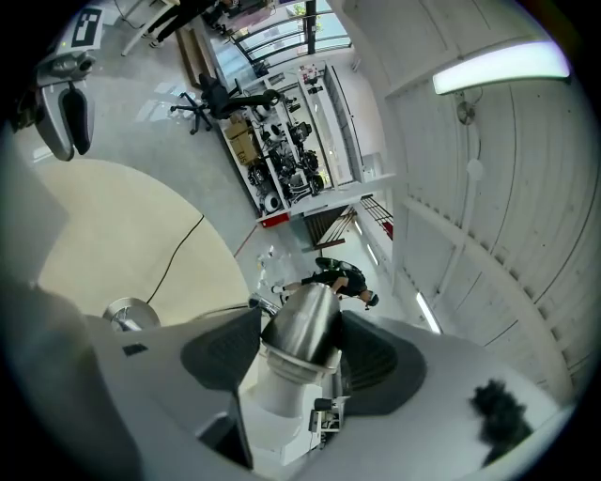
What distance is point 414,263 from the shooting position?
2.84 m

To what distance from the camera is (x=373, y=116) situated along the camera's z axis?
5.15m

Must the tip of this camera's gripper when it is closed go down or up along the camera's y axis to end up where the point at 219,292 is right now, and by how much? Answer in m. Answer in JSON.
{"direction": "down", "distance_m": 0.148}

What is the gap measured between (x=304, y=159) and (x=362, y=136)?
6.46 m

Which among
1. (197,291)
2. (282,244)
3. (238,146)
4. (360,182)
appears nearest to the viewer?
(197,291)

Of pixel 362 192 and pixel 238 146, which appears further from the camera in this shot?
pixel 362 192

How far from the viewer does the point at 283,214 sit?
8.116ft

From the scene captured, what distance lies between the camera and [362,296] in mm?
1984

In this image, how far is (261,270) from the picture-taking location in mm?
2241

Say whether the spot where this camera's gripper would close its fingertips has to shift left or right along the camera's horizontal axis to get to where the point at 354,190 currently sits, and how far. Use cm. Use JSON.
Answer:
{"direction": "right", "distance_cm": 95.0}

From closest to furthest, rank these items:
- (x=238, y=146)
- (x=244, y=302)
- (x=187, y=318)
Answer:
(x=187, y=318) → (x=244, y=302) → (x=238, y=146)

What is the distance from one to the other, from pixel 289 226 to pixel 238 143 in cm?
249.2

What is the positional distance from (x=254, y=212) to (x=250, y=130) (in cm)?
133.6

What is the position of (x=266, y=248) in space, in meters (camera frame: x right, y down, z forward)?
(-0.675, 0.125, 2.546)

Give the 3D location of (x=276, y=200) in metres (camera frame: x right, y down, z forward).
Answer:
(-0.467, -0.729, 2.424)

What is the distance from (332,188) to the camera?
8.170 feet

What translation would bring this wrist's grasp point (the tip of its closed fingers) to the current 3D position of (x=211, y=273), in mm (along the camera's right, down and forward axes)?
(-345, 71, 378)

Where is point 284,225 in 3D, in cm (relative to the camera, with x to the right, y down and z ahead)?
(-49.0, -40.9, 362.6)

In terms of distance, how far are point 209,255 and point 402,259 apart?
4.25 meters

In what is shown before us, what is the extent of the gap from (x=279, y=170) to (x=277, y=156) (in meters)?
0.22

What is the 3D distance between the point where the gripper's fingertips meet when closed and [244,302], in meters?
0.62

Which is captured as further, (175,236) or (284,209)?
(284,209)

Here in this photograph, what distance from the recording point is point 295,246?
4002 millimetres

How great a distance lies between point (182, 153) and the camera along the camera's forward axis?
1114 millimetres

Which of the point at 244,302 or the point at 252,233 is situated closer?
the point at 244,302

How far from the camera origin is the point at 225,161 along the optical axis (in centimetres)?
183.4

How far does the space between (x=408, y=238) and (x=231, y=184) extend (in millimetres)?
3817
